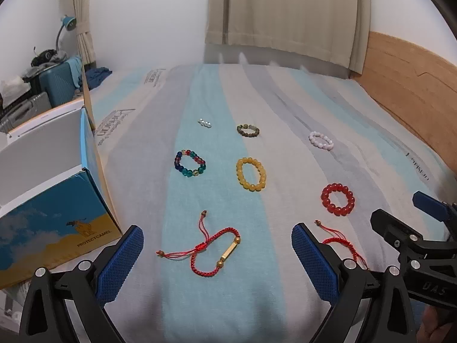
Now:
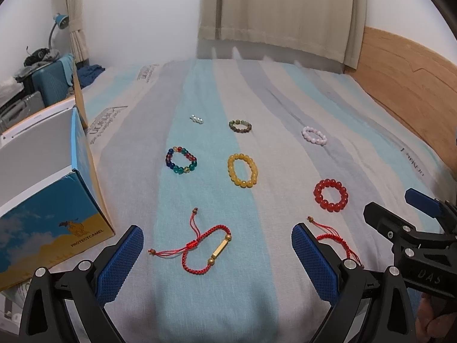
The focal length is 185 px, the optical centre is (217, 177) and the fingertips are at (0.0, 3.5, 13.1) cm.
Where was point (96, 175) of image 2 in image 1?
[103, 176]
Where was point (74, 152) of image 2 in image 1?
[84, 151]
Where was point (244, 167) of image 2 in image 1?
[252, 170]
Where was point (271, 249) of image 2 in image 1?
[279, 248]
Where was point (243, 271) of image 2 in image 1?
[251, 270]
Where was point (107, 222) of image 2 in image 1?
[114, 222]
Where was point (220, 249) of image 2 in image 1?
[229, 252]
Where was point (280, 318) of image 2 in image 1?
[286, 320]
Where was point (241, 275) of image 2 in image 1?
[249, 275]
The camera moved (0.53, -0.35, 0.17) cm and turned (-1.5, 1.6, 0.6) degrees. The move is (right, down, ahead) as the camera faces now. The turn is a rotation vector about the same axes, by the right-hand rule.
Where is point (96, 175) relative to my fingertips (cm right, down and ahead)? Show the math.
Match in image 1: (103, 176)
Lens distortion: too large to triangulate
Depth ≈ 28.1 cm
Right of the camera ≈ -21.8 cm
Down from the camera ≈ -0.3 cm
Offset = (right, down, depth) - fingertips = (-21.8, -0.3, 28.1) - (0.0, 3.5, 13.1) = (-21.8, -3.8, 15.0) cm
Is that point where the fingertips would close? no
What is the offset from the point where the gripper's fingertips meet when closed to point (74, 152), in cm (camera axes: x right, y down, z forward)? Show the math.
Match in image 1: (84, 151)
Lens distortion: too large to triangulate
Depth ≈ 15.6 cm
Right of the camera ≈ -15.6 cm
Down from the camera ≈ -2.7 cm
Offset = (right, down, depth) - fingertips = (-15.6, -2.7, 15.6) - (0.0, 3.5, 13.1) = (-15.6, -6.2, 2.5) cm
Is that point where the fingertips would close? no
